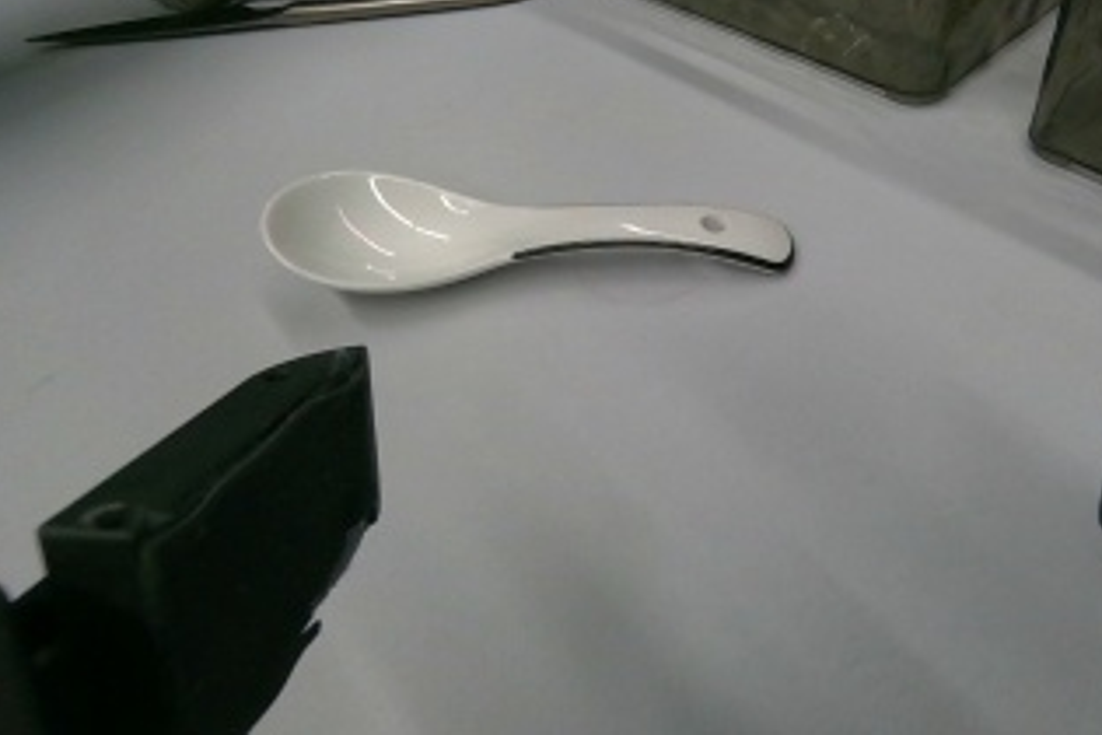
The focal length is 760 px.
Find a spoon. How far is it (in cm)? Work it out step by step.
Position in the image: (369, 232)
Edges: (264, 232), (788, 232)
Size in pixels = 788 - 264 = 524 px
True size ≈ 13.2 cm
Distance from the camera = focal length × true size / size in pixels = 760 × 13.2 / 524 = 19.1 cm
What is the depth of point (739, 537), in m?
0.143
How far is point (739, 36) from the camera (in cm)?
26.1
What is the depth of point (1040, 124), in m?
0.197
